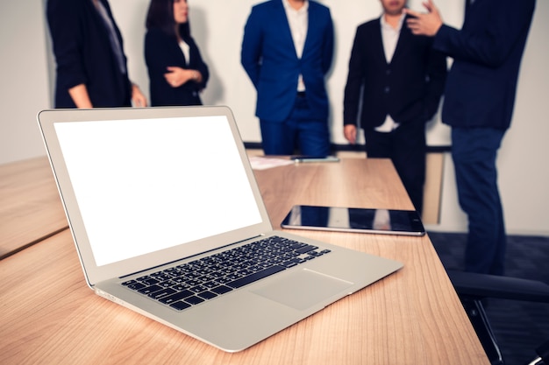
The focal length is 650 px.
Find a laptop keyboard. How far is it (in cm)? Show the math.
Position in the image: (224, 272)
Edge pixels: (125, 286), (327, 249)
Apparent span = sqrt((327 - 125)^2 + (286 - 249)^2) = 205 px
Physical span ≈ 26.7 cm
Distance = focal length * physical span / apparent span = 650 * 26.7 / 205 = 84.7 cm
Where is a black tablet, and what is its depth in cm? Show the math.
Position in the image: (354, 221)
Edge pixels: (286, 217), (423, 226)
Apparent span = sqrt((423 - 286)^2 + (226 - 217)^2) = 137 px
Physical span ≈ 23.6 cm
Distance = focal length * physical span / apparent span = 650 * 23.6 / 137 = 112.0 cm
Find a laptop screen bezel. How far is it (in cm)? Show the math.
Position in the image: (76, 213)
Edge pixels: (48, 155), (269, 230)
Apparent span = sqrt((269 - 48)^2 + (230 - 155)^2) = 233 px
Physical span ≈ 31.1 cm
Distance = focal length * physical span / apparent span = 650 * 31.1 / 233 = 86.8 cm
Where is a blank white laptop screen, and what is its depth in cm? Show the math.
Position in the image: (163, 177)
Edge pixels: (70, 177), (251, 189)
Apparent span = sqrt((251 - 70)^2 + (189 - 177)^2) = 181 px
Physical span ≈ 26.0 cm
Distance = focal length * physical span / apparent span = 650 * 26.0 / 181 = 93.4 cm
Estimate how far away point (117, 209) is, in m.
0.888
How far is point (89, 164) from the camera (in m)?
0.887
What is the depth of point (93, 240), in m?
0.847
